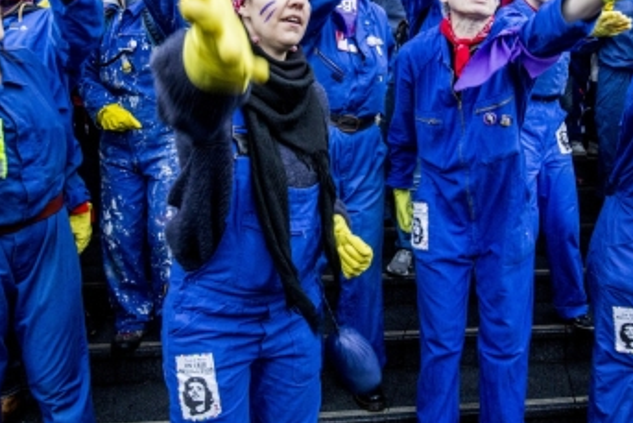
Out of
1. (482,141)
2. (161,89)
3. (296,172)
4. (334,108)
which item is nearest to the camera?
(161,89)

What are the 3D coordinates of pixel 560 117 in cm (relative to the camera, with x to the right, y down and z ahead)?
(135, -52, 362)

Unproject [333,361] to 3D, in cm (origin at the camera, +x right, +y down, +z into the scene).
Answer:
(6, 52, 243)

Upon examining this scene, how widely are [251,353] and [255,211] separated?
1.43ft

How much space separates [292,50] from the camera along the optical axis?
215 cm

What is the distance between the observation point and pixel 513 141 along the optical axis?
2638 millimetres

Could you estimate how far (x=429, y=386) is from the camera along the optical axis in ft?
9.51

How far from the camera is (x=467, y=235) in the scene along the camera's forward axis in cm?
276

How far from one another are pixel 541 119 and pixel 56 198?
2367 millimetres

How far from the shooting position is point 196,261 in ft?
6.58

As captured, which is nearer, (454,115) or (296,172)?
(296,172)

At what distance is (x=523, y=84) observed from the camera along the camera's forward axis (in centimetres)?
267

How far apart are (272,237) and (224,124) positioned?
0.41 m

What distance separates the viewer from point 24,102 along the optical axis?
2516mm

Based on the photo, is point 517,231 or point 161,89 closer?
point 161,89

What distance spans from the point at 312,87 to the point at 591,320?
240cm

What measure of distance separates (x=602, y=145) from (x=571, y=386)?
5.20 feet

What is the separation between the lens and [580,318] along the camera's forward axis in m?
3.72

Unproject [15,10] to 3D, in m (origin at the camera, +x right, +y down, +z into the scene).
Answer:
(-1.32, -0.90, 3.11)

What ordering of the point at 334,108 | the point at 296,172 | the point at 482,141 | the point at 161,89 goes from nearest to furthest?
the point at 161,89
the point at 296,172
the point at 482,141
the point at 334,108

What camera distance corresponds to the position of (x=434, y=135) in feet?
9.17

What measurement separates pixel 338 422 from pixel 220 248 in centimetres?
157

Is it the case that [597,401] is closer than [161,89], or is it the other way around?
[161,89]
